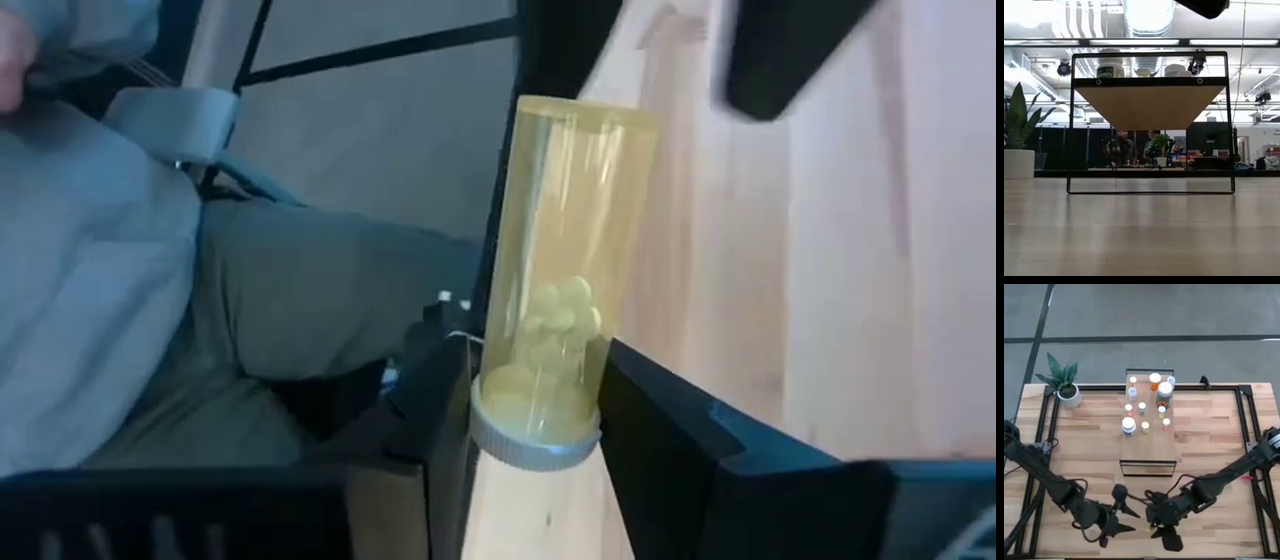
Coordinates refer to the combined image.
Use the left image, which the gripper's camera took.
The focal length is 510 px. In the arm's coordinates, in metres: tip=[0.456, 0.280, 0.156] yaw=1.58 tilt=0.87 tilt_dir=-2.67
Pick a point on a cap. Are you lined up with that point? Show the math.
Cap: pixel (537, 408)
Spot straight below the gripper: (542, 364)
Gap right in the image ≈ 0.005 m
Gap up in the image ≈ -0.012 m
Image right, in the arm's axes = (cos(yaw), sin(yaw)) = (cos(1.58), sin(1.58)) = (-0.009, 1.000)
Image up, in the arm's axes = (-sin(yaw), cos(yaw)) = (-1.000, -0.009)
Move = gap right × image right + gap up × image up = 0.005 × (-0.009, 1.000) + (-0.012) × (-1.000, -0.009) = (0.012, 0.005) m
Goal = tip + move = (0.456, 0.280) + (0.012, 0.005) = (0.468, 0.285) m
Length of the move = √(0.012² + 0.005²) = 0.013 m
Lined up (within 0.02 m)? 0.013 < 0.02, so yes
